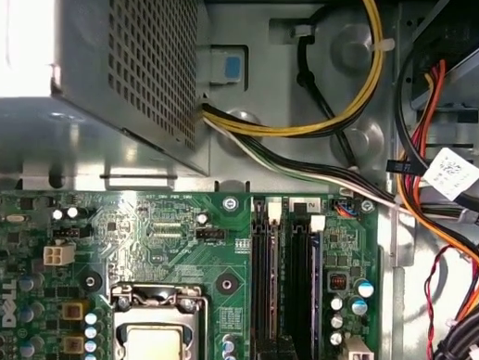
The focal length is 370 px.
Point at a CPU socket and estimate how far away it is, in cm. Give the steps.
Position in the image: (159, 320)
Edges: (113, 344), (204, 342)
Size in the image = √((204 − 113)² + (344 − 342)²) = 91 px
Actual size ≈ 4.8 cm
Distance = focal length × actual size / size in the image = 370 × 4.8 / 91 = 19.5 cm
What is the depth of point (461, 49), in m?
0.14
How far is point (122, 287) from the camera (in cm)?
19.5
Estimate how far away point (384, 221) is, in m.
0.20
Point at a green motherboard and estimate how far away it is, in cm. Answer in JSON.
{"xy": [102, 300], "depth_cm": 19.9}
